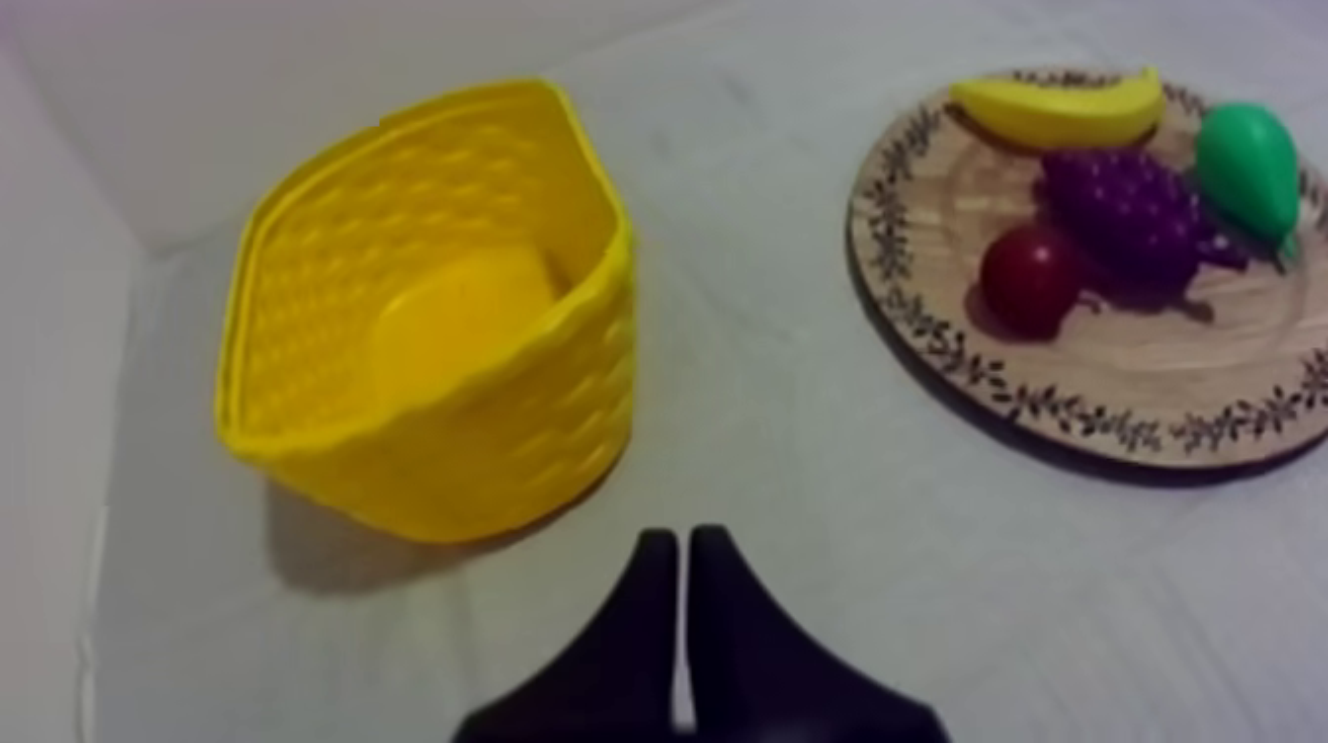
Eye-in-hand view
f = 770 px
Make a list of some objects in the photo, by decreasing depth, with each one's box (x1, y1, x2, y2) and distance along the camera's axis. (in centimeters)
1. yellow toy banana: [951, 67, 1166, 148], 40.0 cm
2. red toy apple: [980, 223, 1085, 340], 31.8 cm
3. green toy pear: [1196, 103, 1300, 257], 31.4 cm
4. purple toy grapes: [1041, 148, 1247, 298], 31.0 cm
5. yellow plastic basket: [215, 81, 634, 541], 28.7 cm
6. wooden plate: [848, 83, 1328, 468], 28.5 cm

